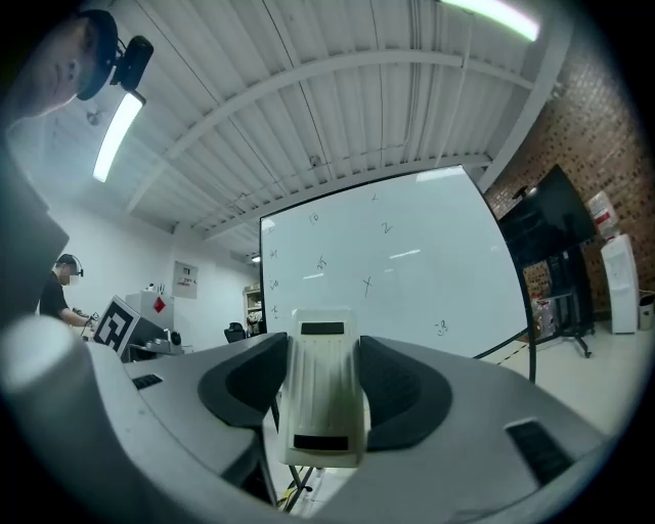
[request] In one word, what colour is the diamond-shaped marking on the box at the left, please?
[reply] Red
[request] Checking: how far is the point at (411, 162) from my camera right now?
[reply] 1.88m
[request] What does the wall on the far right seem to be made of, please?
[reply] The wall on the far right seems to be made of brick.
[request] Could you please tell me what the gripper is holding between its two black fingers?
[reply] A pale, off-white object with dark rectangular patches is between the gripper's black fingers.
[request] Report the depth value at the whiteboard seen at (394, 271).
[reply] 0.59m
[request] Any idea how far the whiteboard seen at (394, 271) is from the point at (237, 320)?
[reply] 3.67m
